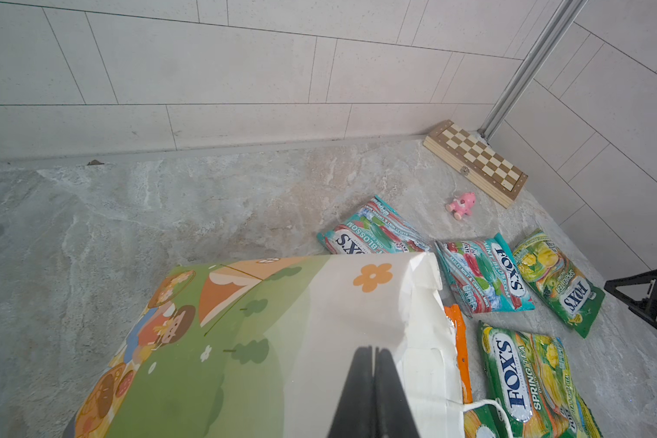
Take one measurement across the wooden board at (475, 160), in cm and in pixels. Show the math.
True size ≈ 24.5 cm
Opposite edges: (434, 128), (518, 193)
Size in pixels = sqrt((518 - 434)^2 + (193 - 128)^2) = 106 px
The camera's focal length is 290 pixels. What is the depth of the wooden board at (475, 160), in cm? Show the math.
Depth = focal length * true size / size in pixels = 290 * 24.5 / 106 = 67.0 cm
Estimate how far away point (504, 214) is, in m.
0.65
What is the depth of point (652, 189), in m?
0.58
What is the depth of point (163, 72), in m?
0.43
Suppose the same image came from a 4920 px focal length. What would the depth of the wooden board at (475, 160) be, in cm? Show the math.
Depth = focal length * true size / size in pixels = 4920 * 24.5 / 106 = 1137.2 cm
